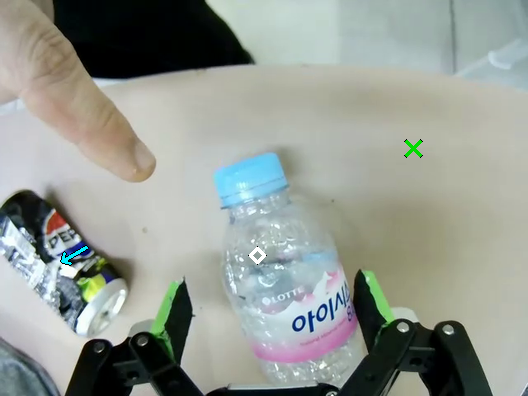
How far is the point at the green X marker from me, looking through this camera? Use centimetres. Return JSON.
{"estimate_cm": 14.1}
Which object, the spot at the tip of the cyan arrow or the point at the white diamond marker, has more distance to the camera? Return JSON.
{"estimate": "spot at the tip of the cyan arrow"}
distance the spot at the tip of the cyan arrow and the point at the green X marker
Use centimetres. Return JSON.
{"estimate_cm": 22.3}
